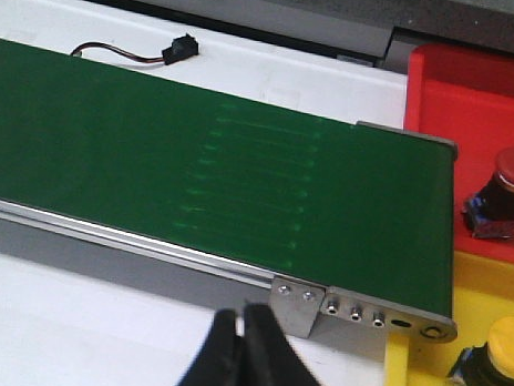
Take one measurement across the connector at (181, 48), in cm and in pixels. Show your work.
Physical size ≈ 3.7 cm
Edge pixels: (163, 55), (196, 43)
Apparent size = sqrt((196 - 163)^2 + (55 - 43)^2) = 35 px
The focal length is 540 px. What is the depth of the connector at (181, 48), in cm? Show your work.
Depth = focal length * physical size / apparent size = 540 * 3.7 / 35 = 57.1 cm
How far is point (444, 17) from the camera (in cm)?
51.2
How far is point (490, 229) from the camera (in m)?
0.436
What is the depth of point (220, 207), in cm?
36.4
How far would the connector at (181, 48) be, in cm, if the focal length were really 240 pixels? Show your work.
Depth = focal length * physical size / apparent size = 240 * 3.7 / 35 = 25.4 cm
